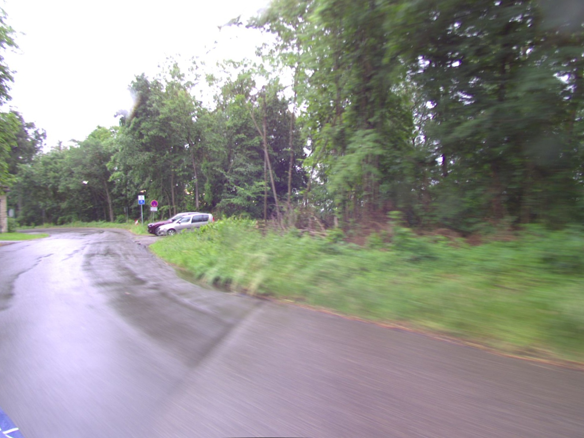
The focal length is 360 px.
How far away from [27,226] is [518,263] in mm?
82020

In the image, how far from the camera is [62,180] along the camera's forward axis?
184ft

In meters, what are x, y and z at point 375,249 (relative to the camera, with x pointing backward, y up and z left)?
(-10.48, -0.83, -2.34)

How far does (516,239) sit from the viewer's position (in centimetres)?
914

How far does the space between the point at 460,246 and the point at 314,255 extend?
395 centimetres

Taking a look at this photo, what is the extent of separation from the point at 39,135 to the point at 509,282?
8558 cm

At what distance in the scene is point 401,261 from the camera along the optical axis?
25.6 ft

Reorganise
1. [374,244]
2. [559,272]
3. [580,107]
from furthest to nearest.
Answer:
1. [374,244]
2. [580,107]
3. [559,272]

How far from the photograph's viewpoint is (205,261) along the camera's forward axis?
1079 cm

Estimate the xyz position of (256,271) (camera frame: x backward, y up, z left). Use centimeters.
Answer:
(-852, -120, 83)

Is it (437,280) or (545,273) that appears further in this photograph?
(437,280)

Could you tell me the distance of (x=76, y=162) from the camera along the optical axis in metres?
52.7

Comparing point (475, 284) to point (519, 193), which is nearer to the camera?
point (475, 284)

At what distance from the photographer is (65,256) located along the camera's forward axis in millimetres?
15860

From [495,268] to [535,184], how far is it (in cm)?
390

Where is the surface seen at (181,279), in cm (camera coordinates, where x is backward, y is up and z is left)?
(-1142, -186, 353)

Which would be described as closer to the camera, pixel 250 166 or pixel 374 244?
pixel 374 244

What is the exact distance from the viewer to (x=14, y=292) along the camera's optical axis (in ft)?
25.8

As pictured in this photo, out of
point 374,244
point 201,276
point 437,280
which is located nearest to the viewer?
point 437,280

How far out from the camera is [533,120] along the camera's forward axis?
9.03 metres

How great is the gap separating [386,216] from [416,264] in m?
5.76

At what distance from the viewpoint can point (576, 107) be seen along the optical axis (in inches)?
292

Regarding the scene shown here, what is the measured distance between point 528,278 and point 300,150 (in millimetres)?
39051
